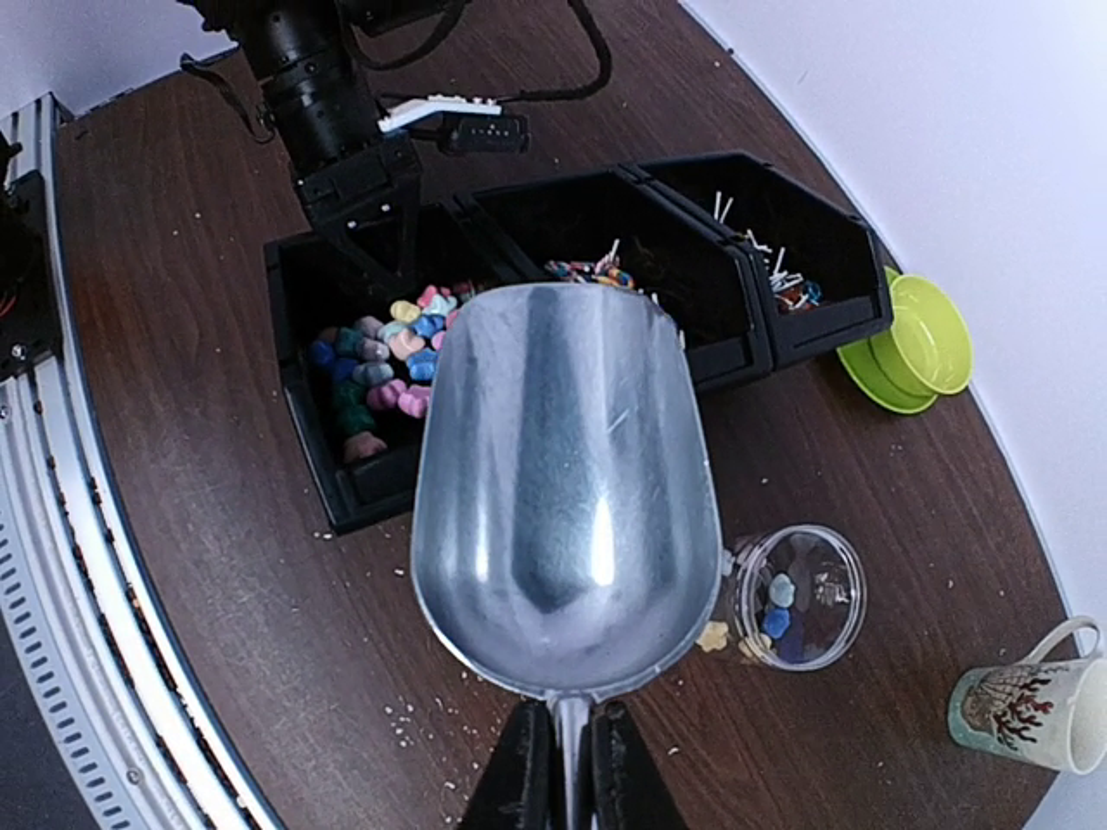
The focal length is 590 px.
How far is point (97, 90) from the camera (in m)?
0.390
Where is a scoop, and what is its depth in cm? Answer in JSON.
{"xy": [566, 543], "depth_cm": 10.8}
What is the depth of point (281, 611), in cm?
32.0
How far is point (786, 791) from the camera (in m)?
0.352
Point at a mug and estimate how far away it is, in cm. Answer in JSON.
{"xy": [1031, 709], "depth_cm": 30.9}
